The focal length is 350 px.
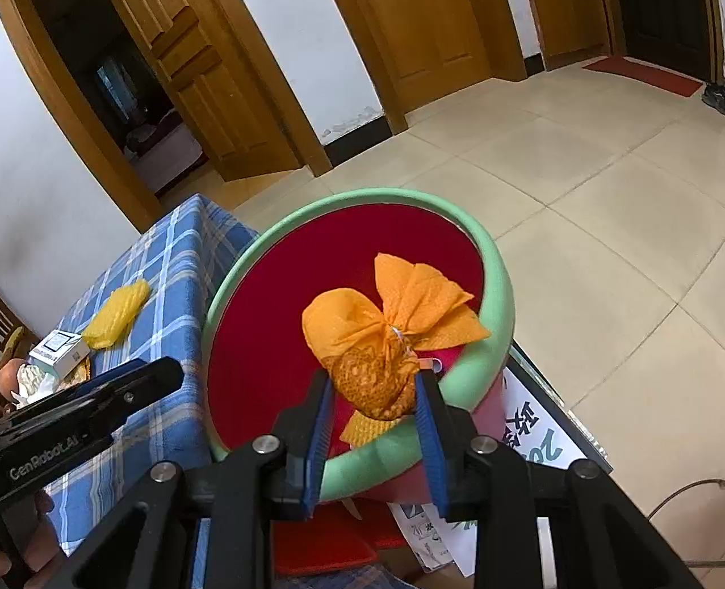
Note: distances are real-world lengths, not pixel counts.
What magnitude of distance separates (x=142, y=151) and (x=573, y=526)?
12.865ft

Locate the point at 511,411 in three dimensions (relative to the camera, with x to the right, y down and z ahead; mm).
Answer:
(167, 132, 354)

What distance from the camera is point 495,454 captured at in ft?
0.233

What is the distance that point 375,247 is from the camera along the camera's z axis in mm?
319

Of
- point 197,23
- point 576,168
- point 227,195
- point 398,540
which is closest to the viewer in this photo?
point 398,540

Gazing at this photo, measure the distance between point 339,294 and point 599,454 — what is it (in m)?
0.331

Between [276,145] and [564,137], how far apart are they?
4.690ft

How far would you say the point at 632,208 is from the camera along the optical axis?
78.2 centimetres

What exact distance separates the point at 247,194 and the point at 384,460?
200.1 centimetres

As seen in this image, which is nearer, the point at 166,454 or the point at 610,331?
the point at 166,454

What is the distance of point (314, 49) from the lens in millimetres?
1247

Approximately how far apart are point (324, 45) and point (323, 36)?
45 mm

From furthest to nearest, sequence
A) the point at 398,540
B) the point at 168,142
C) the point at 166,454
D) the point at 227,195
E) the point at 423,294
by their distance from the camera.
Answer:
the point at 168,142, the point at 227,195, the point at 398,540, the point at 166,454, the point at 423,294

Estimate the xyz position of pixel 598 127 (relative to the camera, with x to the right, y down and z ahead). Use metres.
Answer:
(0.977, -0.695, 1.086)

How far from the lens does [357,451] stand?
141mm

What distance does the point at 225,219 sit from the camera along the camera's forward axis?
0.474m

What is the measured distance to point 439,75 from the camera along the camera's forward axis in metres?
1.694

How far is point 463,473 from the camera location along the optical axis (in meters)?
0.070

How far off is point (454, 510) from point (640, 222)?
1.056 meters

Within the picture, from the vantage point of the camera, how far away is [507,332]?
0.535 ft

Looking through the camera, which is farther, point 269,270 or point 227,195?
point 227,195

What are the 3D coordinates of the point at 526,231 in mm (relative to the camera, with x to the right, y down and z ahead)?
(463, -179, 902)

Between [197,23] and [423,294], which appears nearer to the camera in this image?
[423,294]
